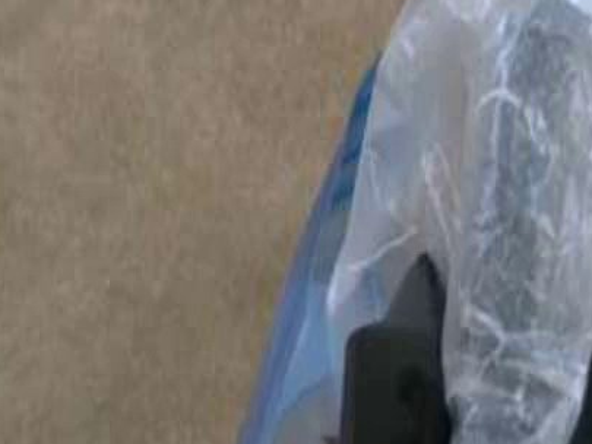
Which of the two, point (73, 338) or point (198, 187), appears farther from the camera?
point (198, 187)

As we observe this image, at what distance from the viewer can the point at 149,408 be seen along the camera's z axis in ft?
1.564

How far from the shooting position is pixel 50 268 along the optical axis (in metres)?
0.527

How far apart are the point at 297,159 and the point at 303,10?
0.461 feet

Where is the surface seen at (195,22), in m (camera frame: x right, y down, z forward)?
(-0.084, -0.130, 0.662)

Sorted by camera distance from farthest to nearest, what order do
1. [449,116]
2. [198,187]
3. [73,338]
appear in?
[198,187]
[73,338]
[449,116]

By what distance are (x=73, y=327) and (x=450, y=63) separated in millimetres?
425

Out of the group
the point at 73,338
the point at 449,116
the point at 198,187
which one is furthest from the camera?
the point at 198,187

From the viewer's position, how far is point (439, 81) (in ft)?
0.419

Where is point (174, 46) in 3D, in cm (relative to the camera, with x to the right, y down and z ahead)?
(-9.9, -11.1, 64.5)

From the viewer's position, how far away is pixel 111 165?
577 millimetres

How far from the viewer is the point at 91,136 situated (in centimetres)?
58.9

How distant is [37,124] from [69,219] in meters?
0.078

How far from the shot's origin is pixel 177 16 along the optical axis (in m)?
0.664

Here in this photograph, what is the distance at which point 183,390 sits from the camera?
1.586 ft

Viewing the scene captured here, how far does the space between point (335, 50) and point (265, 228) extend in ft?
0.548

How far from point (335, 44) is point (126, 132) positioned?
0.194m

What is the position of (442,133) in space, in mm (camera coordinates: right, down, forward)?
(26, -12, 127)

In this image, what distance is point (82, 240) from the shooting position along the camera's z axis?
21.23 inches

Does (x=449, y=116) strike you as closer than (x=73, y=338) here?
Yes

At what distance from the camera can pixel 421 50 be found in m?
0.134
